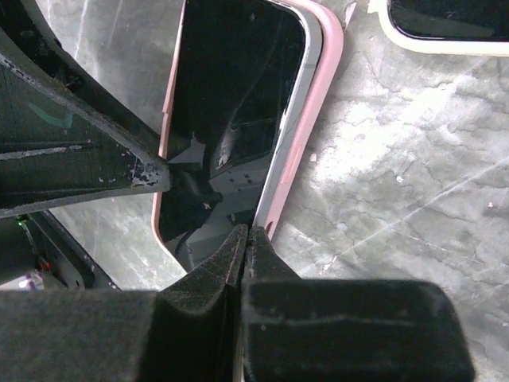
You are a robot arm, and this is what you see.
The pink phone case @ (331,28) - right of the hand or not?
Yes

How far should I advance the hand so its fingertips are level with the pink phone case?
4 cm

